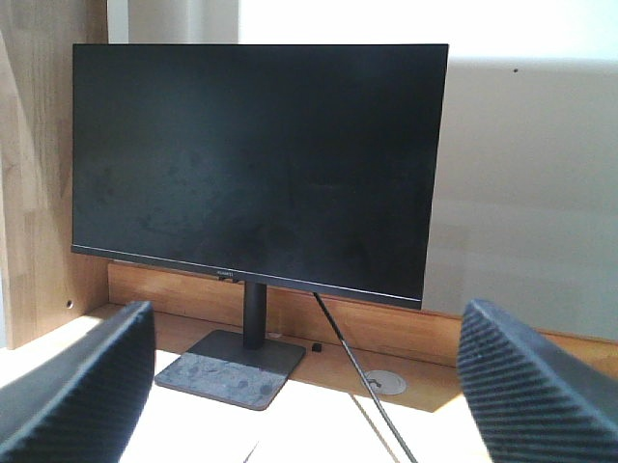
What is the depth value of the spot at x=411, y=400? [cm]
Answer:
66.6 cm
Estimate depth: the spot at x=542, y=448. [cm]
Answer:
8.5 cm
Order the spot at x=91, y=386 and the spot at x=329, y=449 by distance to the camera: which is closest?
Answer:
the spot at x=91, y=386
